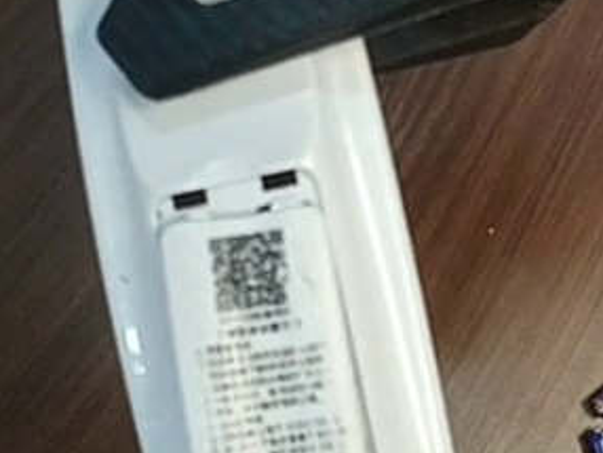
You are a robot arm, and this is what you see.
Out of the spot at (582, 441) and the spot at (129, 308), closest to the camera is the spot at (129, 308).
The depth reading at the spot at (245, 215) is 10.0cm.
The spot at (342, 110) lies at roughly 10.4cm from the camera.
